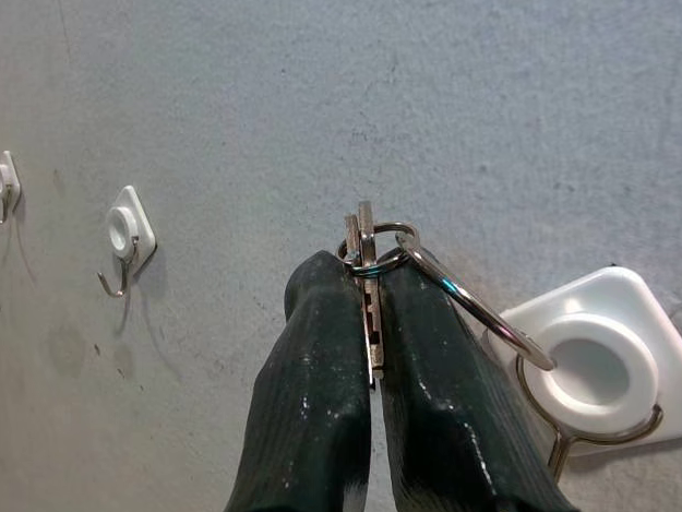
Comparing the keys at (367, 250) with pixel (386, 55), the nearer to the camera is the keys at (367, 250).
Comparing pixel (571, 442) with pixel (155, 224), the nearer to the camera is pixel (571, 442).
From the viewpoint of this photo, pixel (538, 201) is 104 mm away.
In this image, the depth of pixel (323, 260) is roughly 93 mm.
